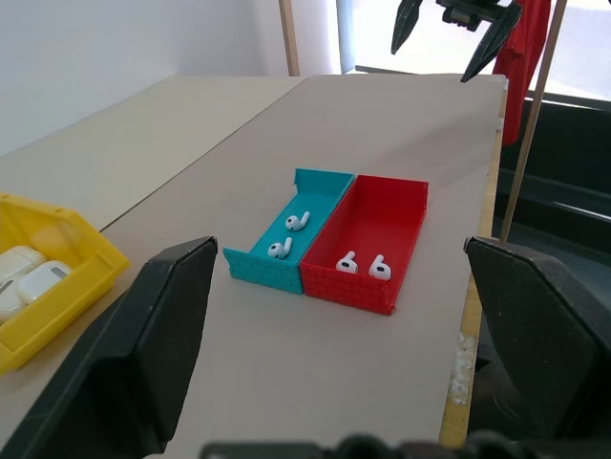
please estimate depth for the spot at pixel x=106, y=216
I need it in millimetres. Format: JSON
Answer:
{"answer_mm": 472}
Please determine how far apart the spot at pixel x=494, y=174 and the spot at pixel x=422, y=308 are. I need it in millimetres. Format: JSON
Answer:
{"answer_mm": 219}
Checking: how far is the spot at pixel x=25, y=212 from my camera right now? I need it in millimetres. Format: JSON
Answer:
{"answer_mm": 322}
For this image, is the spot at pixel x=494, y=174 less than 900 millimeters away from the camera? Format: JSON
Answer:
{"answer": true}
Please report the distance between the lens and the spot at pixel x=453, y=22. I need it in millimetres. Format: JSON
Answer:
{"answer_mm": 368}
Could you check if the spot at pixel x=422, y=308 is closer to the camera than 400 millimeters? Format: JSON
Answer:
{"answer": true}
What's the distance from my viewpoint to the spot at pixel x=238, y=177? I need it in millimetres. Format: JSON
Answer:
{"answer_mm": 504}
